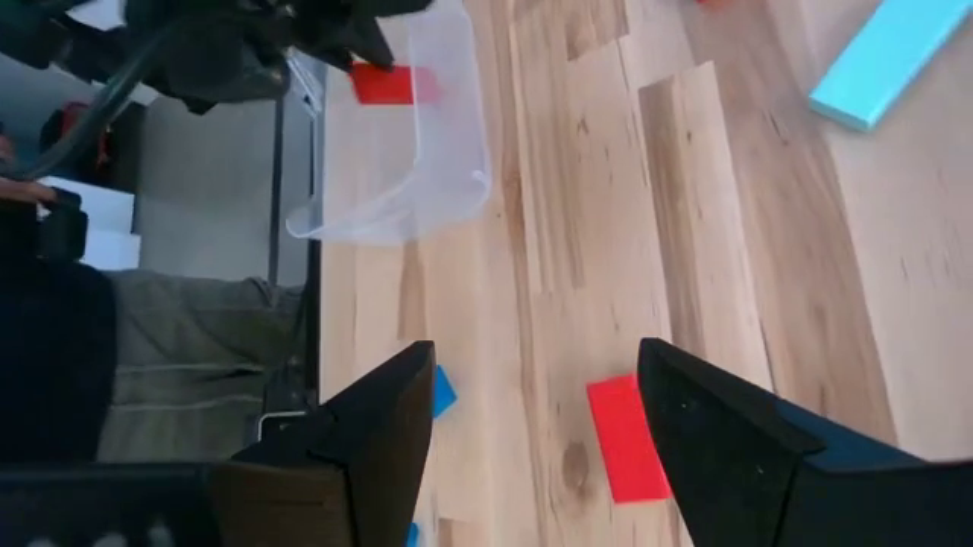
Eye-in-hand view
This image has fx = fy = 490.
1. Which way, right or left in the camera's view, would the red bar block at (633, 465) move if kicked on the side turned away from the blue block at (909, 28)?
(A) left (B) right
(B)
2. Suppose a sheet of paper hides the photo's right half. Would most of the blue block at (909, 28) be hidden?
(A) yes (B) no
(A)
